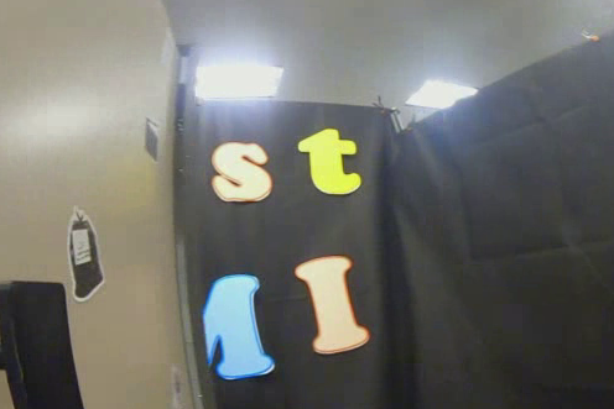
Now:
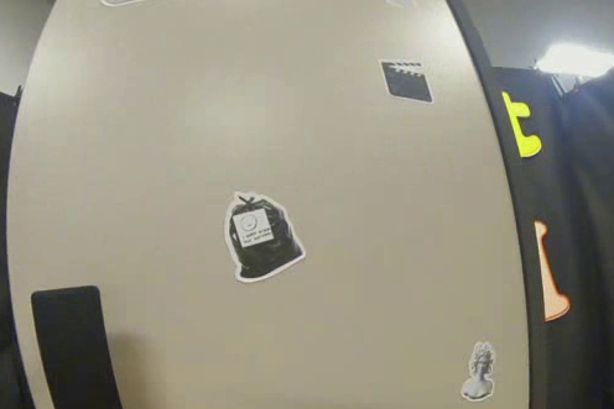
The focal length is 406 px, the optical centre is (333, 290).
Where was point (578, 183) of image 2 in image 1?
[394, 219]
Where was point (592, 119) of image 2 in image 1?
[417, 156]
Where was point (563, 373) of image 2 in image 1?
[360, 400]
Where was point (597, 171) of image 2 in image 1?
[412, 208]
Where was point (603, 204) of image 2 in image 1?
[414, 240]
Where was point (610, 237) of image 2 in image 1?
[417, 272]
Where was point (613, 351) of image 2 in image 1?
[418, 380]
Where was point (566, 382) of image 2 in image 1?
[364, 408]
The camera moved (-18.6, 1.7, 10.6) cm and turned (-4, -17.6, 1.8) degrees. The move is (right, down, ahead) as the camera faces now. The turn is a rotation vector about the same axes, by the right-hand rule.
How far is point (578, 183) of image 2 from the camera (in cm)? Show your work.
In image 1: (394, 219)
Lens distortion: too large to triangulate
Depth by eye ≈ 103.0 cm
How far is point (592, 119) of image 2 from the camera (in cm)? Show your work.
In image 1: (417, 156)
Lens distortion: too large to triangulate
Depth by eye ≈ 95.0 cm
